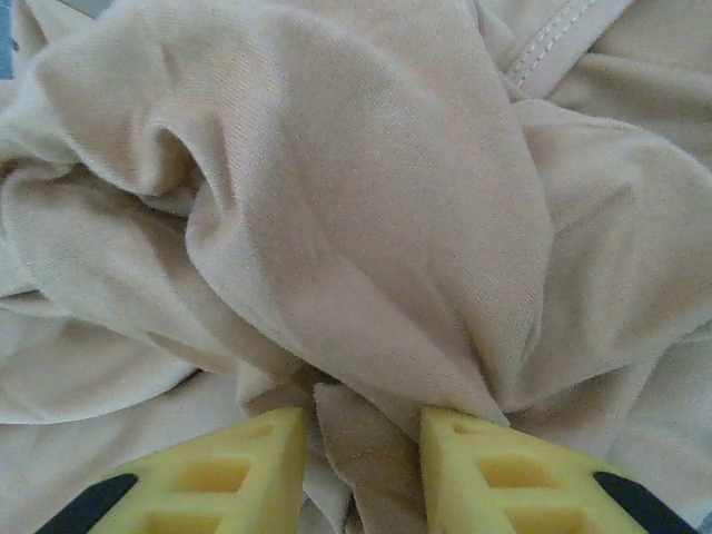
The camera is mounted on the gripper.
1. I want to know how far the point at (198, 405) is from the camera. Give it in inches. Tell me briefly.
From the viewpoint of this photo, the point at (198, 405) is 5.5 in away.
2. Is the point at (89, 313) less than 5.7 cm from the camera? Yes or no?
no
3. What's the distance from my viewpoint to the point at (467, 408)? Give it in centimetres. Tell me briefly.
From the lens, the point at (467, 408) is about 8.4 cm away.
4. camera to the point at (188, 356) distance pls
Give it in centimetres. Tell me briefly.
The distance between the lens and the point at (188, 356) is 10.4 cm.
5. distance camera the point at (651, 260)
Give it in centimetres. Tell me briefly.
The point at (651, 260) has a depth from the camera of 9.5 cm.
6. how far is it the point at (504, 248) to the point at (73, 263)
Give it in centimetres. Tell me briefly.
distance from the point at (504, 248) to the point at (73, 263) is roughly 8.7 cm
